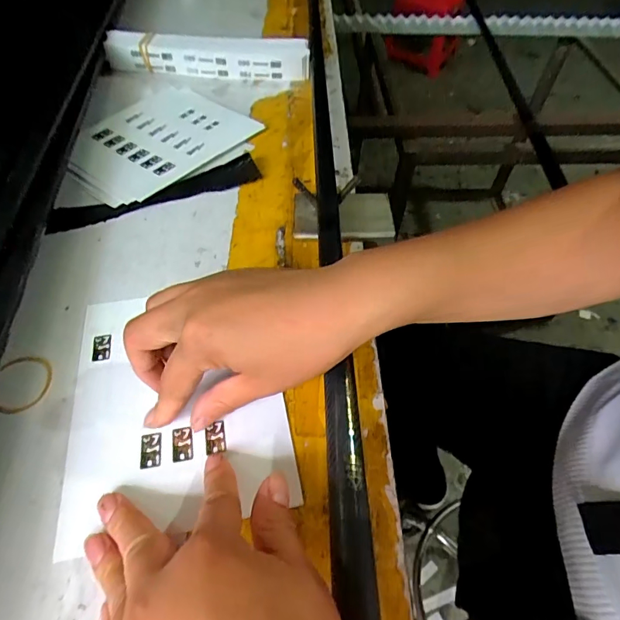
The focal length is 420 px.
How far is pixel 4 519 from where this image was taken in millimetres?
226

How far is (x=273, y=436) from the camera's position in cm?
25.3

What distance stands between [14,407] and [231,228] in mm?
198

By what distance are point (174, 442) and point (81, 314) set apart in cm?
12.6

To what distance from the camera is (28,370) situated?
0.276 m

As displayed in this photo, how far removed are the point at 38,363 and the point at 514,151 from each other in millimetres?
789

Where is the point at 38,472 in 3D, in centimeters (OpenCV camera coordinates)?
(-15.4, 9.2, 24.0)

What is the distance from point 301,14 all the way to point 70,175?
1.319 ft

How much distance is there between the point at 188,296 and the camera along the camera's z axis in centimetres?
22.2

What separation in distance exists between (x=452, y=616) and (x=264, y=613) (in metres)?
0.864

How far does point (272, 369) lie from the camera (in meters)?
0.213

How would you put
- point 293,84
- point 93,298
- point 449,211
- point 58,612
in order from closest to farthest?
point 58,612 < point 93,298 < point 293,84 < point 449,211

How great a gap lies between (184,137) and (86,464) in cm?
32.3

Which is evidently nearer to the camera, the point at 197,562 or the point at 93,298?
the point at 197,562

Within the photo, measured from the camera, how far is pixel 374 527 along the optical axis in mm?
225

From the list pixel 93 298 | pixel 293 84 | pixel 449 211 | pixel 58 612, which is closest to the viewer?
pixel 58 612

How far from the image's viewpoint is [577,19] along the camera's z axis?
949mm

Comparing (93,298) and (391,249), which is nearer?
(391,249)

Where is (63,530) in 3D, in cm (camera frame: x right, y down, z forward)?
(-12.9, 11.6, 22.2)

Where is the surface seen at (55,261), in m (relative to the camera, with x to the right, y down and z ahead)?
(-0.199, -0.038, 0.332)

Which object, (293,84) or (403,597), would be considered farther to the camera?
(293,84)

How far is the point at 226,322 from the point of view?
203 mm

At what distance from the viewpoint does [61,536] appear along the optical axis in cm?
22.1
